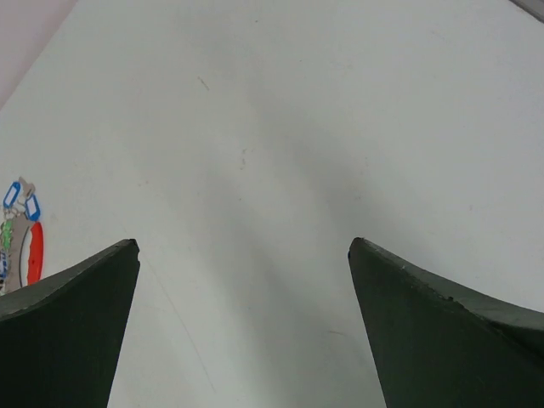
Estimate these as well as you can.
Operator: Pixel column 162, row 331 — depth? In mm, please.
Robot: around 409 mm
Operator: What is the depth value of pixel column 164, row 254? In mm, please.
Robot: around 420 mm
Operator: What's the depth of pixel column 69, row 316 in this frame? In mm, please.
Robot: around 88 mm
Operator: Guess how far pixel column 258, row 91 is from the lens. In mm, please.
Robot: around 392 mm
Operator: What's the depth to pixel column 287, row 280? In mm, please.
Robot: around 353 mm
